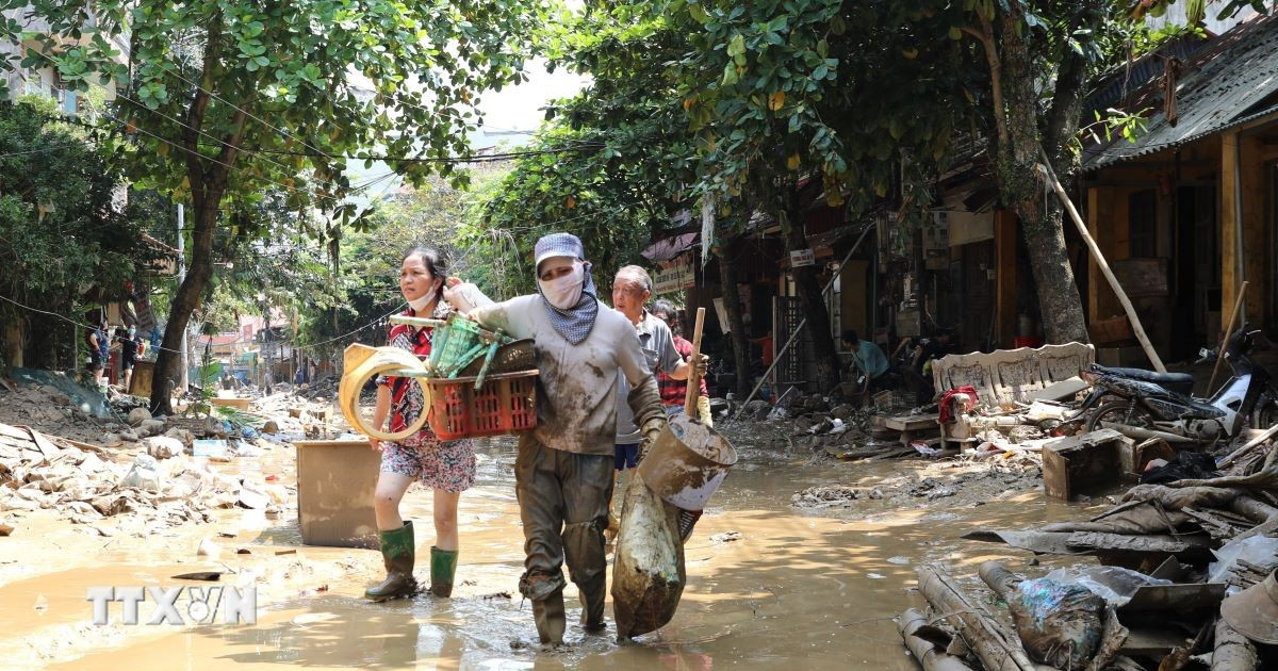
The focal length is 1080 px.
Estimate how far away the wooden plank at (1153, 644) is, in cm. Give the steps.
Opposite edges: (1124, 641), (1186, 641)
Physical span ≈ 20.2 cm
Span in the image = 1186 − 1124 = 62 px
Distance from the camera = focal length × physical span / span in the image = 1080 × 20.2 / 62 = 351.9 cm
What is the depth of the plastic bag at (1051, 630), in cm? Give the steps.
Opposite edges: (1008, 609), (1106, 609)
Physical span ≈ 31.2 cm
Span in the image = 1106 − 1008 = 98 px
Distance from the camera = focal length × physical span / span in the image = 1080 × 31.2 / 98 = 343.8 cm
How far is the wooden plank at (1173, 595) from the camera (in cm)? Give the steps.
Opposite edges: (1131, 597), (1224, 597)
Physical span ≈ 31.9 cm
Span in the image = 1224 − 1131 = 93 px
Distance from the camera = focal length × physical span / span in the image = 1080 × 31.9 / 93 = 370.5 cm
